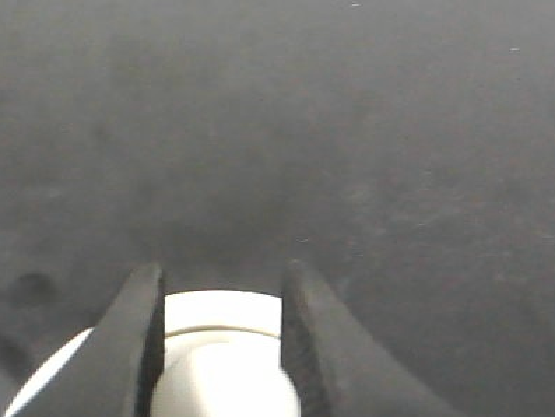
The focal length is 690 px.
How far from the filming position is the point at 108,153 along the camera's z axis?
1.220 feet

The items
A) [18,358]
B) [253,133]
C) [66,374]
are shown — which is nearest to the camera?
[66,374]

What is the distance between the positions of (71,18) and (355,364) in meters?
0.420

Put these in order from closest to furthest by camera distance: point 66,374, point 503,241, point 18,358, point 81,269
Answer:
point 66,374 → point 18,358 → point 81,269 → point 503,241

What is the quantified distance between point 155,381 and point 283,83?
335mm

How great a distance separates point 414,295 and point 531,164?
11.3 cm

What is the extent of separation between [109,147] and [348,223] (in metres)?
0.136

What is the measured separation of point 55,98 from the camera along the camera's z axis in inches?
15.72

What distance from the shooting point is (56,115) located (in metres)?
0.390

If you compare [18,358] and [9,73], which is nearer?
[18,358]

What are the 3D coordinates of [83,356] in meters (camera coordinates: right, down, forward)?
(-0.024, 0.018, 0.087)

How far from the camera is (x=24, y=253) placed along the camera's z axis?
326 mm

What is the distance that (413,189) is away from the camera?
0.364 metres

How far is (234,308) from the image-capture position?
6.22 inches

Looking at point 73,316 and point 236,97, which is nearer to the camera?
point 73,316

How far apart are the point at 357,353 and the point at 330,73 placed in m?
0.351

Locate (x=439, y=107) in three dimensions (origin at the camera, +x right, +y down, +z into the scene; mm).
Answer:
(94, -59, 408)

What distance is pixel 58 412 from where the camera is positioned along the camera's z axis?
7.5 cm

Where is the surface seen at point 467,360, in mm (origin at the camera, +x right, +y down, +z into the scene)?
(78, 62, 304)

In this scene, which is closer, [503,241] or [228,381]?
[228,381]

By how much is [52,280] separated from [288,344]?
23.4 cm

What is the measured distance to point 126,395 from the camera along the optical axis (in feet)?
0.256

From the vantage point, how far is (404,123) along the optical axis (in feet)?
1.306
